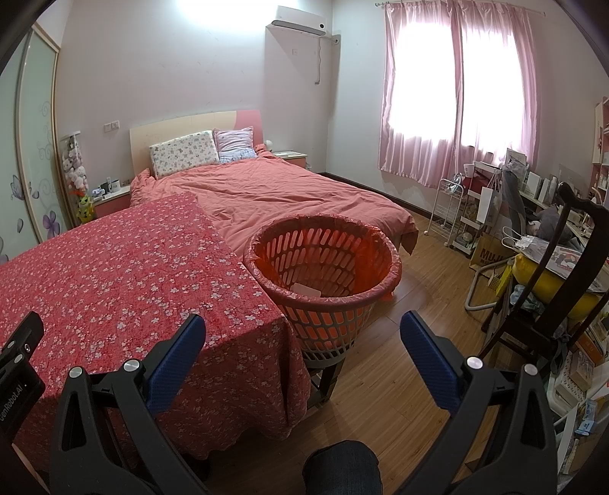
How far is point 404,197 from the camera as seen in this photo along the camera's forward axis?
2.458m

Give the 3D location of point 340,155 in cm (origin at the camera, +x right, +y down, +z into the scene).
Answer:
(48.2, -125.9, 300.4)

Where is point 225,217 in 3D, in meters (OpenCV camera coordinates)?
(-0.368, -0.141, 1.039)

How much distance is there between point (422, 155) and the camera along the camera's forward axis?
79.62 inches

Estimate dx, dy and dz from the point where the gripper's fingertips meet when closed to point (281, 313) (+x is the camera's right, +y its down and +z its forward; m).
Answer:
(-0.028, 0.038, 0.130)

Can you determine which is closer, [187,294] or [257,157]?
[187,294]

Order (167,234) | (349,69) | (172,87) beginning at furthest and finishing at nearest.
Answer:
1. (349,69)
2. (172,87)
3. (167,234)

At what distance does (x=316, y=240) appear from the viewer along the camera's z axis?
0.528 meters

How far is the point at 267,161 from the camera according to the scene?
2063 millimetres

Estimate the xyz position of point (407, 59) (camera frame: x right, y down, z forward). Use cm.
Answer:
(107.2, -198.1, 167.7)

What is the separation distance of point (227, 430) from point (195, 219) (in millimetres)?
431

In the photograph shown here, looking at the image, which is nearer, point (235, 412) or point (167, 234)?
point (235, 412)

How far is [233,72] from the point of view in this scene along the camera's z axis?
1916mm

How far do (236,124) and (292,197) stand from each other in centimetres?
150.1

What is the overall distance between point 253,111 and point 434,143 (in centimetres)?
193.4

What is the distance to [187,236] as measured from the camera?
0.403 meters

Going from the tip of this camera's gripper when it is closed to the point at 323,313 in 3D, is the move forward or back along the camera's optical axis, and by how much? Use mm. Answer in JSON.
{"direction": "forward", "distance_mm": 177}

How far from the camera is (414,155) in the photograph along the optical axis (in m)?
2.090

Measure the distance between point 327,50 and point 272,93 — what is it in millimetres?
1118

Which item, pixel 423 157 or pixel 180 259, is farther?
pixel 423 157

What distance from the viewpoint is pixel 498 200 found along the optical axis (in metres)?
1.254

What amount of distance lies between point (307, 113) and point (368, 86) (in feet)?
2.867

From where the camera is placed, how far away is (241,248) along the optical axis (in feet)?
2.702

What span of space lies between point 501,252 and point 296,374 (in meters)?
1.780

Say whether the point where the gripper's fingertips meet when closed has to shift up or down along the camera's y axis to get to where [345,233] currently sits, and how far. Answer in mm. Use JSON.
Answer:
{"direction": "up", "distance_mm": 69}

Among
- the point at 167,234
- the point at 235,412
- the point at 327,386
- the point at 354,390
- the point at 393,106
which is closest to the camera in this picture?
the point at 235,412

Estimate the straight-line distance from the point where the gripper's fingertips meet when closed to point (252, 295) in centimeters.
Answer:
16.7
